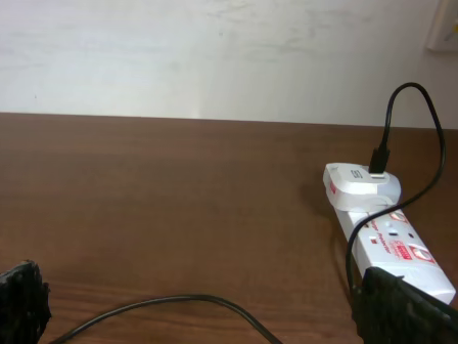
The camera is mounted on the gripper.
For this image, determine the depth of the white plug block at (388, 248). 12.0 inches
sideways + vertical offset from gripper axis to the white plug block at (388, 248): 6.7 inches to the right, 5.2 inches down
